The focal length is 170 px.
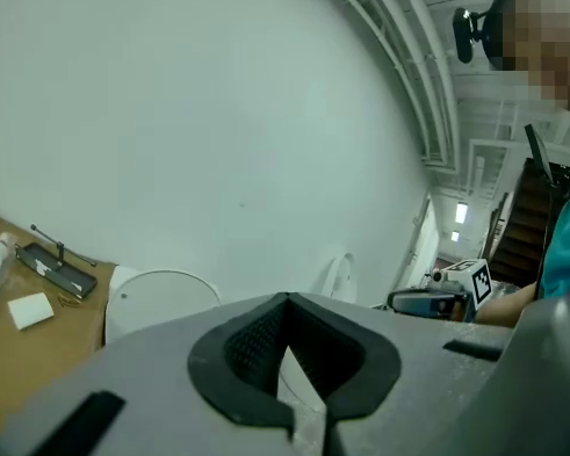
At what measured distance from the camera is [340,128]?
0.938m

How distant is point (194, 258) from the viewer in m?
0.690

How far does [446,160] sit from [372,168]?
1.570 m

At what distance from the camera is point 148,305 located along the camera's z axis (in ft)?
1.366

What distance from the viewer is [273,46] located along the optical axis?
0.560m

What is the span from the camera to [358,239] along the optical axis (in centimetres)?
138.5

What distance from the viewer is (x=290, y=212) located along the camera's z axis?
90.8 cm

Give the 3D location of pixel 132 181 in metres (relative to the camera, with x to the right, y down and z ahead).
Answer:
(-0.529, -0.147, 0.480)

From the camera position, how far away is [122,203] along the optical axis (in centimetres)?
48.0

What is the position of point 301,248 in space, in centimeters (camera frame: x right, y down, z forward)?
(9.5, 12.4, 103.0)

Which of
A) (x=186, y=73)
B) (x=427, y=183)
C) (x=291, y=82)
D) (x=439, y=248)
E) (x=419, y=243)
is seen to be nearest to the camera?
(x=186, y=73)

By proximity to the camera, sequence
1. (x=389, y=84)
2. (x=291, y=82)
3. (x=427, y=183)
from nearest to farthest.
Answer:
(x=291, y=82) → (x=389, y=84) → (x=427, y=183)

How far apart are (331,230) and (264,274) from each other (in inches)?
20.70

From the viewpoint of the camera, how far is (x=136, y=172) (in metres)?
0.478

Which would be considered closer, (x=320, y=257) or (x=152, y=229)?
(x=152, y=229)

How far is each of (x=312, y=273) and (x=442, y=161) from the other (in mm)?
2308

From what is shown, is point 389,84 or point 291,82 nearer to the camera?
point 291,82

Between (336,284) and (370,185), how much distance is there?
818mm

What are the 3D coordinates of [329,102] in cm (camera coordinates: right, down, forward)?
(25.5, -71.2, 83.3)

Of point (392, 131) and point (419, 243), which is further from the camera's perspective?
point (419, 243)

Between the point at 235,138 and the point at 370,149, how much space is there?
1041 mm

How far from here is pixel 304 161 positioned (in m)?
0.862

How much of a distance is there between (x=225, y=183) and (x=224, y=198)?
6.3 cm
